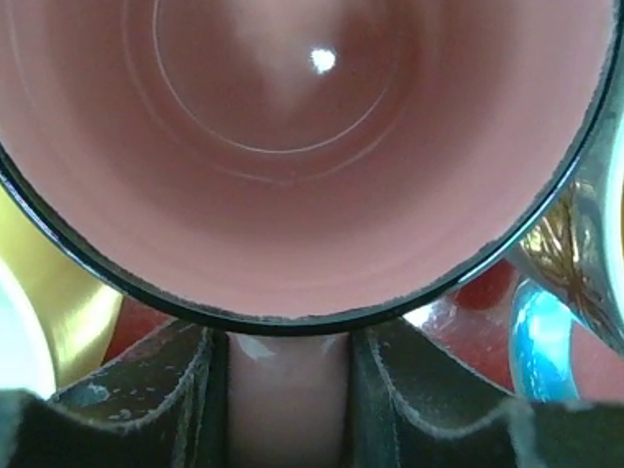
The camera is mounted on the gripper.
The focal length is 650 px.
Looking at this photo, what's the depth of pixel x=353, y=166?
It's about 124 millimetres away.
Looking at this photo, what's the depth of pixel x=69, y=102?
It's about 99 millimetres away.
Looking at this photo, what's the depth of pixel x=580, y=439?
It's about 34 millimetres away.
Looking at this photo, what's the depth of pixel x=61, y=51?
It's about 99 millimetres away.
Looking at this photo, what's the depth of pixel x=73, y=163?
It's about 93 millimetres away.
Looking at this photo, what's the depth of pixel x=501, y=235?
It's about 87 millimetres away.
